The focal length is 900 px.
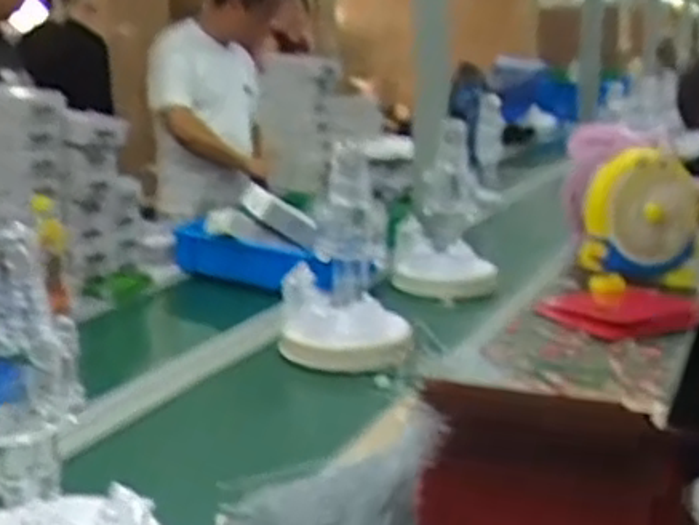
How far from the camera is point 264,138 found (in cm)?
270.0

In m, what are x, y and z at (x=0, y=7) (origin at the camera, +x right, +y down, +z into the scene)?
(-0.837, -0.612, 2.156)

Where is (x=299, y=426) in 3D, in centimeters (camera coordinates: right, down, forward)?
(-8.5, 28.1, 153.8)

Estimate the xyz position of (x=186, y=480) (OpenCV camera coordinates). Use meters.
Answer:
(-0.269, 0.360, 1.482)

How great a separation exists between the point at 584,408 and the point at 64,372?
1.594 ft

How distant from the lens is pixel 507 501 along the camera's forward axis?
2.580 ft

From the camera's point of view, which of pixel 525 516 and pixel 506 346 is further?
pixel 506 346

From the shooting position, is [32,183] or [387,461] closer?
[387,461]

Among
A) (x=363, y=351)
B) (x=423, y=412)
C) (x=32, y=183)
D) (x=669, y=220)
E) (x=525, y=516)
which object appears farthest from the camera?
(x=669, y=220)

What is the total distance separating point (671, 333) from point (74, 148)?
113.8 cm

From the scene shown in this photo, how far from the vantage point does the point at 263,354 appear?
1.481 meters

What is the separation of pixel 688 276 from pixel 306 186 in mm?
1403

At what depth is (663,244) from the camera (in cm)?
193.8

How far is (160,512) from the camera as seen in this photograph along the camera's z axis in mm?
1476

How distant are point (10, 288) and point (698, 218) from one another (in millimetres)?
1699

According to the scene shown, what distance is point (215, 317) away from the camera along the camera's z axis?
1894 mm

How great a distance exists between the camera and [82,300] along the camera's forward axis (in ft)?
5.702

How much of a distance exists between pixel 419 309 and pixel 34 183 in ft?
2.604

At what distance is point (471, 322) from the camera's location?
1.841m

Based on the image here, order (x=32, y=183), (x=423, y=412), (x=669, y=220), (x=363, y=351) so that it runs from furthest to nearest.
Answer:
(x=669, y=220) → (x=32, y=183) → (x=363, y=351) → (x=423, y=412)

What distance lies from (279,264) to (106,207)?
386 millimetres

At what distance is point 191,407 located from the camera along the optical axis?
1.473m

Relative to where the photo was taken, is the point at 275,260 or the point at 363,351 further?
the point at 275,260
